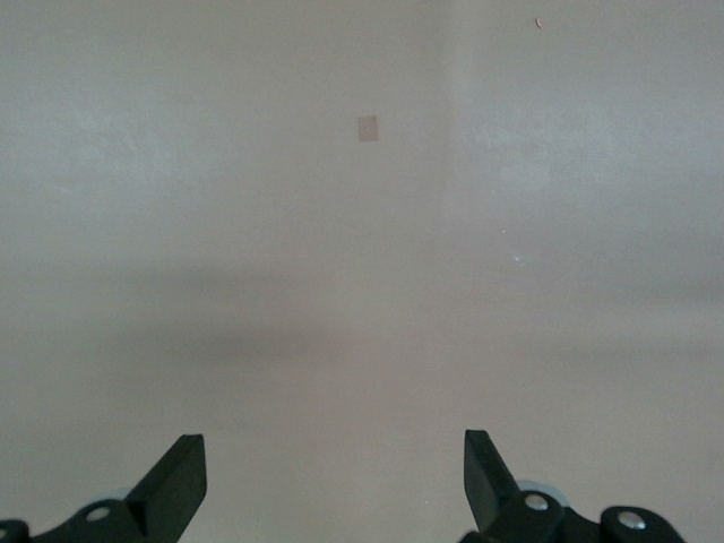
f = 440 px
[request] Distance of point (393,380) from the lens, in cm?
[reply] 58.6cm.
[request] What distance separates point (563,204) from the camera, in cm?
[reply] 54.2cm.
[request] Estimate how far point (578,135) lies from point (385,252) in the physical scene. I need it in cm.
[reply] 27.4cm.
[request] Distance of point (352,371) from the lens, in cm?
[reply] 58.5cm.
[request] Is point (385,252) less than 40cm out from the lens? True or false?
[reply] False.
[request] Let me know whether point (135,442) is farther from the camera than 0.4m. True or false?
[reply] True.
